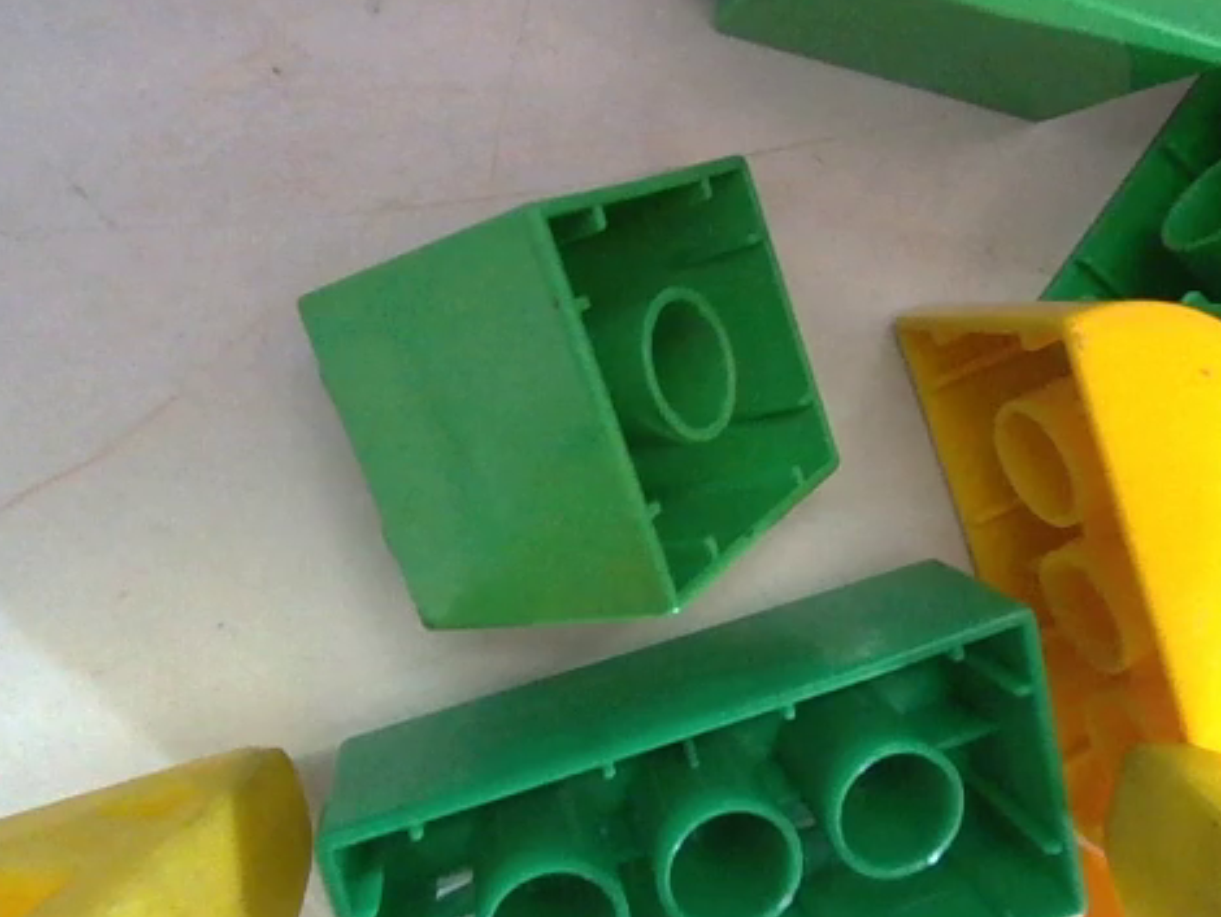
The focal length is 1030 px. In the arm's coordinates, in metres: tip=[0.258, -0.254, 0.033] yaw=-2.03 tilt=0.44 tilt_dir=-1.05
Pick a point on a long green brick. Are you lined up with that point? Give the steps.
Long green brick: at (702, 801)
Going straight down, the gripper lands at: (706, 799)
Error right in the picture ≈ -0.002 m
Error up in the picture ≈ 0.004 m
Picture right, in the arm's axes = (cos(yaw), sin(yaw)) = (cos(-2.03), sin(-2.03)) = (-0.443, -0.896)
Picture up, in the arm's axes = (-sin(yaw), cos(yaw)) = (0.896, -0.443)
Move = error right × picture right + error up × picture up = -0.002 × (-0.443, -0.896) + 0.004 × (0.896, -0.443) = (0.004, 0.000) m
New position = tip + move = (0.258, -0.254) + (0.004, 0.000) = (0.262, -0.254) m
Length of the move = √(0.004² + 0.000²) = 0.004 m
Lined up (within 0.02 m)? 0.004 < 0.02, so yes
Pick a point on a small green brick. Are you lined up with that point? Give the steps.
Small green brick: at (559, 396)
Going straight down, the gripper lands at: (706, 799)
Error right in the picture ≈ -0.014 m
Error up in the picture ≈ 0.039 m
Picture right, in the arm's axes = (cos(yaw), sin(yaw)) = (cos(-2.03), sin(-2.03)) = (-0.443, -0.896)
Picture up, in the arm's axes = (-sin(yaw), cos(yaw)) = (0.896, -0.443)
Move = error right × picture right + error up × picture up = -0.014 × (-0.443, -0.896) + 0.039 × (0.896, -0.443) = (0.041, -0.005) m
New position = tip + move = (0.258, -0.254) + (0.041, -0.005) = (0.299, -0.259) m
Length of the move = √(0.041² + (-0.005)²) = 0.041 m
Lined up (within 0.02 m)? 0.041 ≥ 0.02, so no
